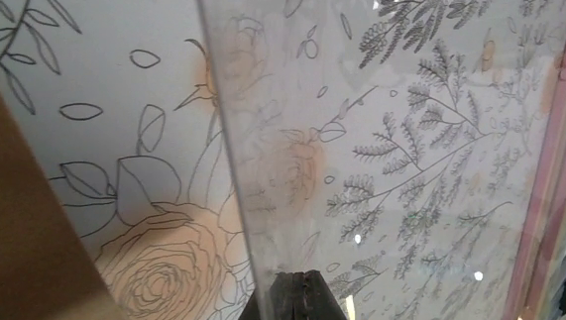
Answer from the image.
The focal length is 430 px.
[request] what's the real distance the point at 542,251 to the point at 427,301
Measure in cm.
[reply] around 19.3 centimetres
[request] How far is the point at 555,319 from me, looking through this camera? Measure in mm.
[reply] around 521 millimetres
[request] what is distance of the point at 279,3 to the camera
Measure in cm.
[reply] around 10.0 centimetres
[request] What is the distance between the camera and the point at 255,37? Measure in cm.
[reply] around 9.9 centimetres
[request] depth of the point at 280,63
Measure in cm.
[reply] around 10.6 centimetres
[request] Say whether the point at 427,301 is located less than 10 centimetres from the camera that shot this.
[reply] no
